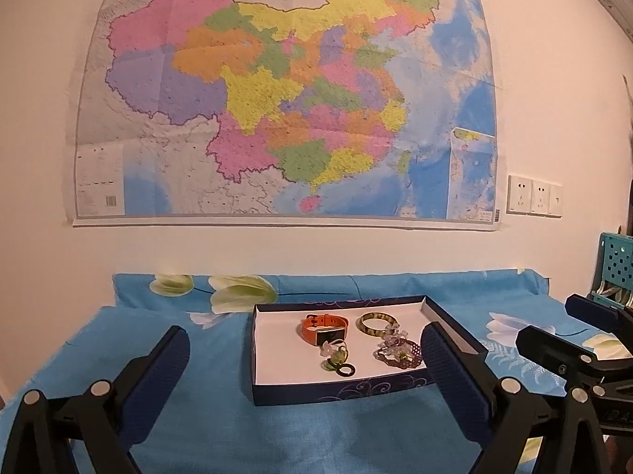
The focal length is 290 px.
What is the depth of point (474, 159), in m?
0.500
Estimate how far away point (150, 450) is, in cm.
18.0
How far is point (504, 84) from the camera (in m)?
0.461
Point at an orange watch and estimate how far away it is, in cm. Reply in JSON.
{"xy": [329, 330], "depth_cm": 37.2}
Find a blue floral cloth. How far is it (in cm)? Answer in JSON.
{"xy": [357, 473], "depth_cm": 18.2}
